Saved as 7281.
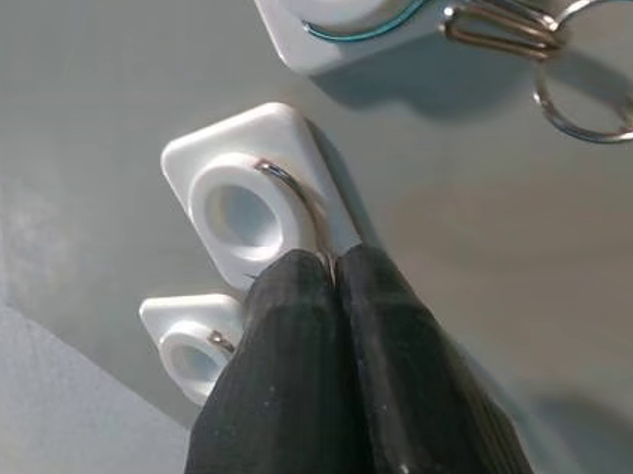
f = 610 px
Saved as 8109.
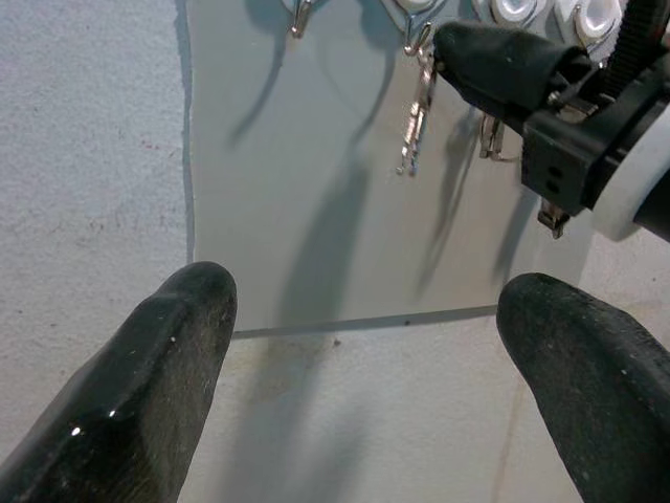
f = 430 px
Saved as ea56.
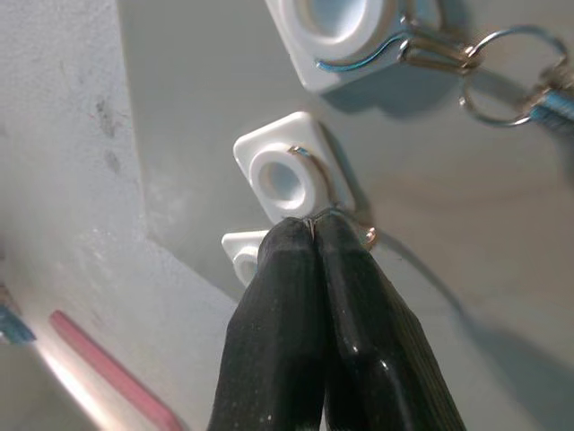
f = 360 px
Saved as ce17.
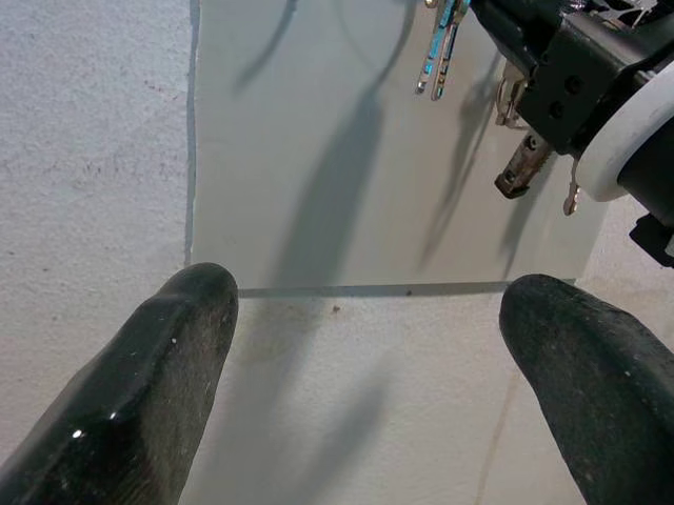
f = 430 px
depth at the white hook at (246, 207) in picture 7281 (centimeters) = 13.7
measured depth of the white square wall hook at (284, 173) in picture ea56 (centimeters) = 13.6
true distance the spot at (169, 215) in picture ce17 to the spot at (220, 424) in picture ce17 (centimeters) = 14.9
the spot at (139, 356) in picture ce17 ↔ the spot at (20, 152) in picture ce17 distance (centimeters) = 18.5
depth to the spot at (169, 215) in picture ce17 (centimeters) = 22.5
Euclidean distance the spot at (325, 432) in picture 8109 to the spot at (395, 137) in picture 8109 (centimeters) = 21.0
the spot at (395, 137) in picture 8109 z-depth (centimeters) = 25.0
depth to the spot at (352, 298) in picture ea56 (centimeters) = 6.4
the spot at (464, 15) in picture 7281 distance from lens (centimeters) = 8.1
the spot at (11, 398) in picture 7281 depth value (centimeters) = 31.1
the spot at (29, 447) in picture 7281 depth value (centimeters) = 33.4
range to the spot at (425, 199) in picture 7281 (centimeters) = 11.8
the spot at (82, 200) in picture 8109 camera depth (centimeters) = 20.7
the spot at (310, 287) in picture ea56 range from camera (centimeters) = 6.7
